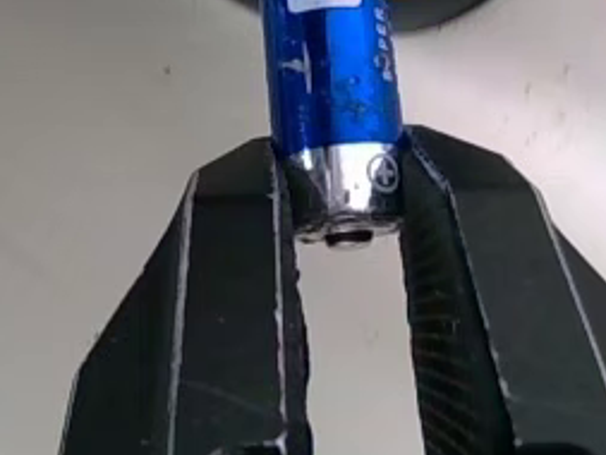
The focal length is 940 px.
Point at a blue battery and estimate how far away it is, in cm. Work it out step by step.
Pixel: (334, 17)
Edges: (264, 24), (386, 13)
Apparent size = √((386 − 264)² + (24 − 13)²) = 122 px
Physical size ≈ 1.3 cm
Distance from the camera = focal length × physical size ÷ apparent size = 940 × 1.3 ÷ 122 = 10.0 cm
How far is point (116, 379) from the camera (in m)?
0.065
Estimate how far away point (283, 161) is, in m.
0.096
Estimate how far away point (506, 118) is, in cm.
13.0
